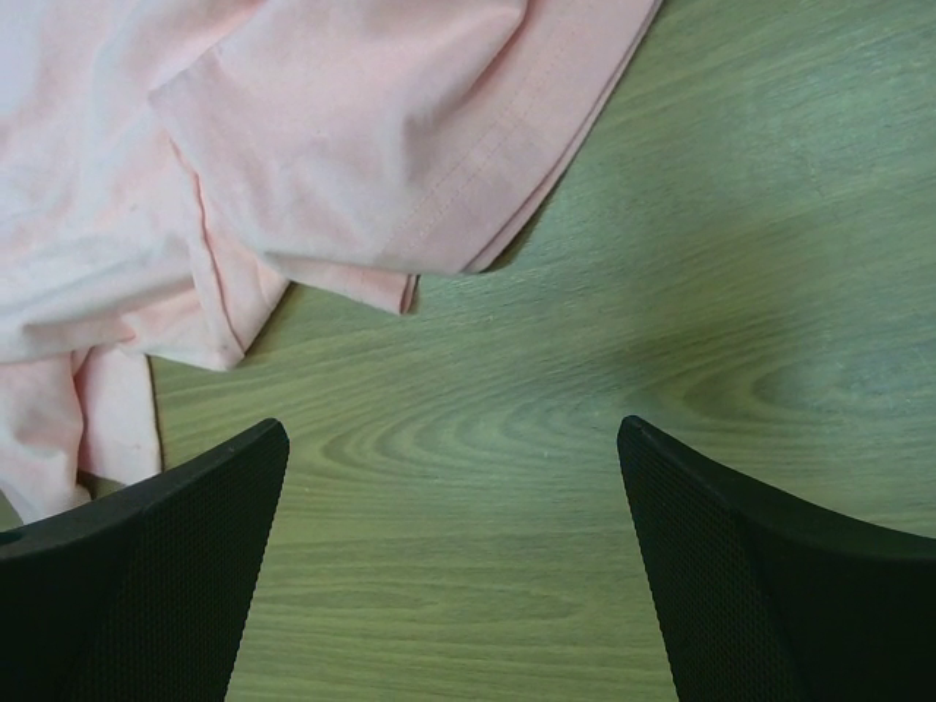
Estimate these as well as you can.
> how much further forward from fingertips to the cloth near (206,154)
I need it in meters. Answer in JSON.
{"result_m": 0.122}
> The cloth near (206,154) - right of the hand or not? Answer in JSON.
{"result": false}
